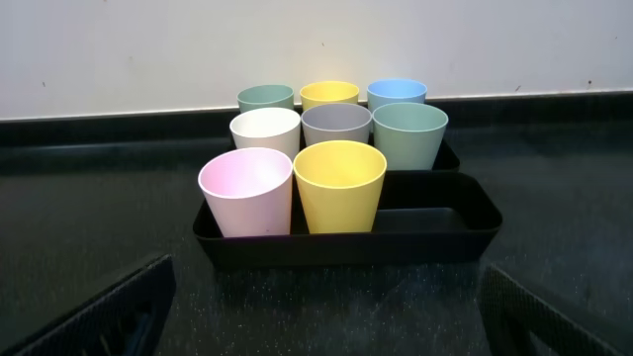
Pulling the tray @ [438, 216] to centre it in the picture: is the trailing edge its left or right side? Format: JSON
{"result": "right"}

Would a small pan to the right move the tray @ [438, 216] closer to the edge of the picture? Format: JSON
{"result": "no"}

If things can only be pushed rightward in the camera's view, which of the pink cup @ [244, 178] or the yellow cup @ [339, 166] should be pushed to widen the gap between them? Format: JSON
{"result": "the yellow cup"}

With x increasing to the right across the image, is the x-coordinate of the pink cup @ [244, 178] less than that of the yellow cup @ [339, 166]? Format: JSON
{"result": "yes"}

